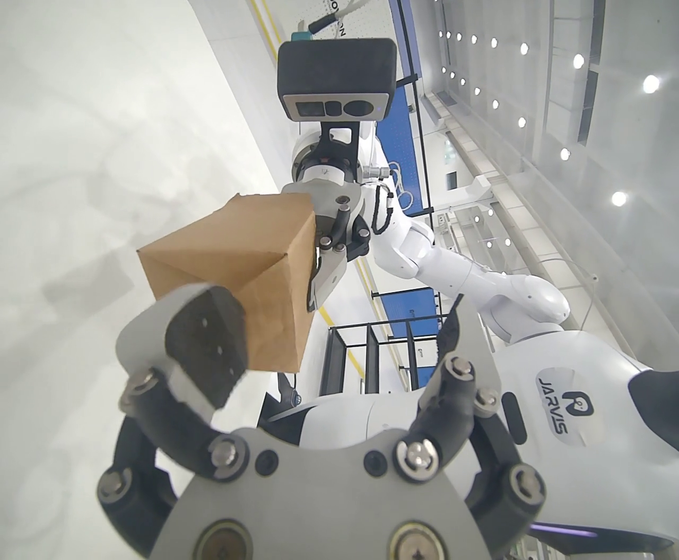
- the carton @ (238,264) distance to camera: 0.12m.
- the spot at (516,259) depth estimate: 4.88m.
- real distance the spot at (516,259) to the carton @ (238,264): 6.13m.
- the spot at (398,359) / the spot at (81,301) distance: 4.08m.
- additional distance the spot at (355,268) beyond the spot at (129,340): 3.57m.
- deeper of the spot at (81,301) and the spot at (527,106): The spot at (527,106).
